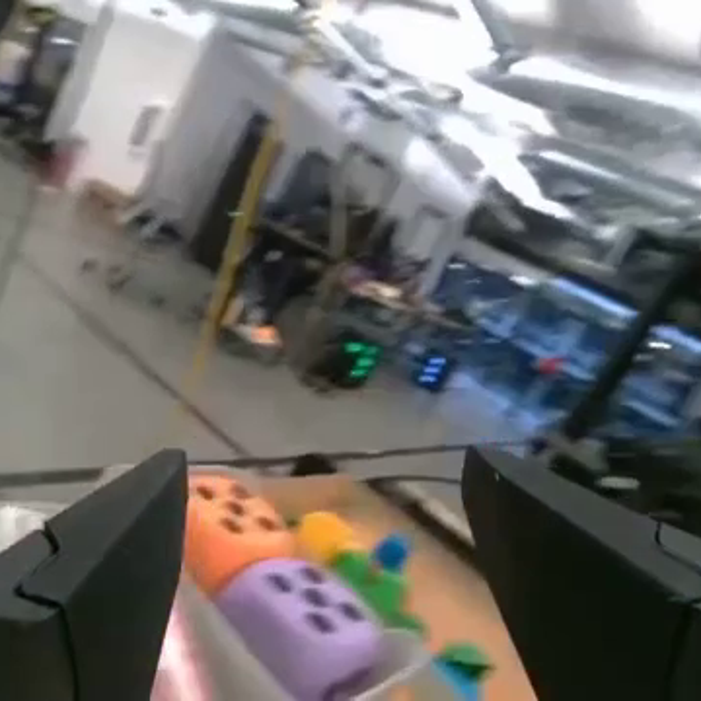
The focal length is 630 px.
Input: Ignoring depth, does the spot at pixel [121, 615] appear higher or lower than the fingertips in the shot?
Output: lower
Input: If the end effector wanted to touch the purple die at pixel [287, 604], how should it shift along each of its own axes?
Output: right: 0.2 centimeters, down: 18.9 centimeters, forward: 18.1 centimeters
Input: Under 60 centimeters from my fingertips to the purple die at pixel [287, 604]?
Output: yes
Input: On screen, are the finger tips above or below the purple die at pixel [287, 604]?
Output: above
